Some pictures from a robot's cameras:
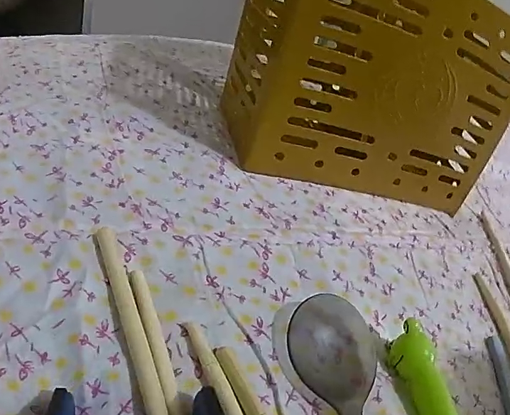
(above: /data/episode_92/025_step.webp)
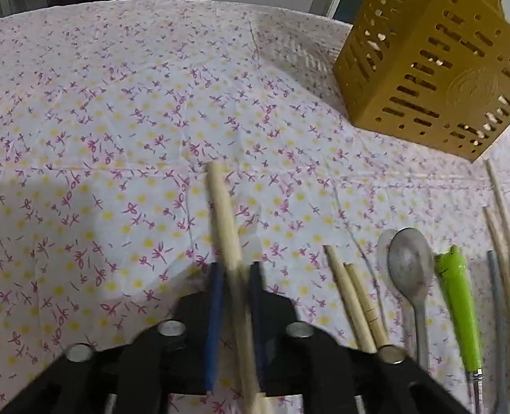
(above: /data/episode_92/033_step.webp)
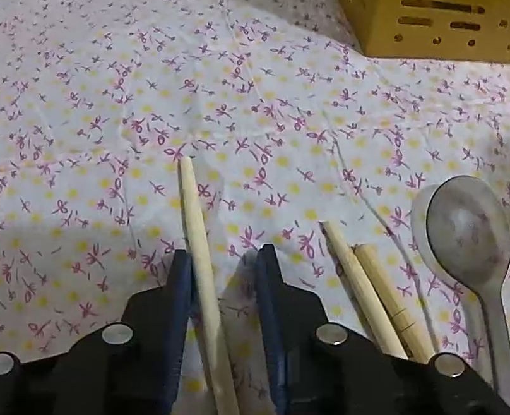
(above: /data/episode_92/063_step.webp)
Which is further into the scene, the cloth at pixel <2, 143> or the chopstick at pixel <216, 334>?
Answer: The cloth
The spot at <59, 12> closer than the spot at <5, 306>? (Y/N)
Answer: N
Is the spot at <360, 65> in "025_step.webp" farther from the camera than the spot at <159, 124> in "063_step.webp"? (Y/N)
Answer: Y
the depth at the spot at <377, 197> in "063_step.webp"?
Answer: 137 millimeters
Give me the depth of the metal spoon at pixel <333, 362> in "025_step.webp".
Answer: 141 millimeters
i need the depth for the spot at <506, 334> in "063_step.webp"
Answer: 104 millimeters
